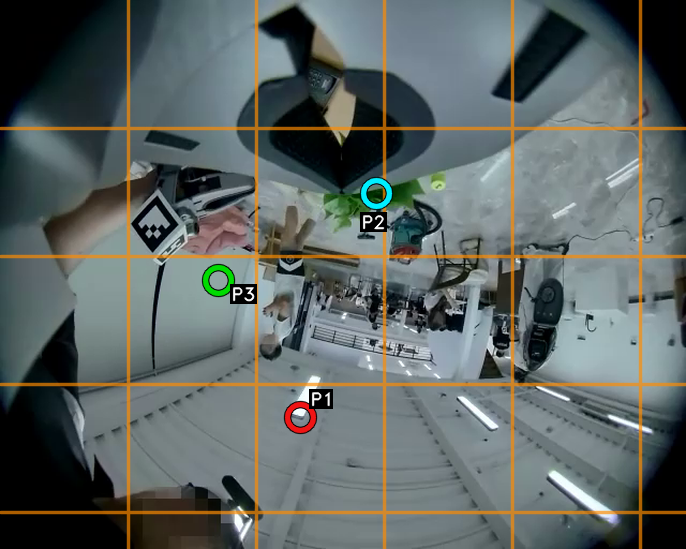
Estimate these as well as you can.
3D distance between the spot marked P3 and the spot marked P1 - 2.46 m
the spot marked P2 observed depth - 0.27 m
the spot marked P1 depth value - 1.60 m
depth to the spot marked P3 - 2.37 m
